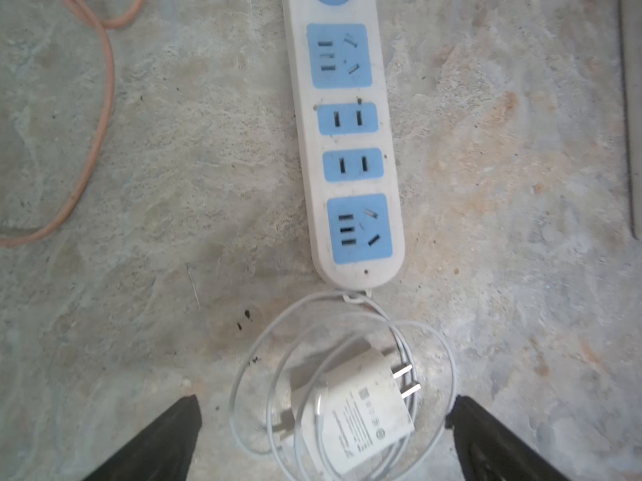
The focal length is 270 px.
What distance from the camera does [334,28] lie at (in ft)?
0.516

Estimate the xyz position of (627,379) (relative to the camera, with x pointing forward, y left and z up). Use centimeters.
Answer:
(19.8, -23.8, -10.0)

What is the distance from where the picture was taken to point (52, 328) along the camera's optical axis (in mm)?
151

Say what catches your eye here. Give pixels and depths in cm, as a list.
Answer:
- plug [354, 416]: 14.5 cm

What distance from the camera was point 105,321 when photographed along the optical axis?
15.5 cm

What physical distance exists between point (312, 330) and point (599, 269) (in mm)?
224

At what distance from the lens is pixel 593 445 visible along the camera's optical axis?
19.0 centimetres

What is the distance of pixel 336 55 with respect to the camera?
0.156 m

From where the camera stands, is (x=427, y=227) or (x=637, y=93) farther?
(x=637, y=93)

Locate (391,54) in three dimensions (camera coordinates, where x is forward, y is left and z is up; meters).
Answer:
(0.192, -0.049, 0.119)

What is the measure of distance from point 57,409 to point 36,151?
0.136 meters

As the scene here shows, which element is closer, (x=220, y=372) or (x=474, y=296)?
(x=220, y=372)

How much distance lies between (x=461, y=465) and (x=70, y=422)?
0.199 m

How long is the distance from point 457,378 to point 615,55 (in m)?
0.269

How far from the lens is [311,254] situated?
0.174 m

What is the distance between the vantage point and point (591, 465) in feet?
0.620

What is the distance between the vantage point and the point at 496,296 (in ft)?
0.620
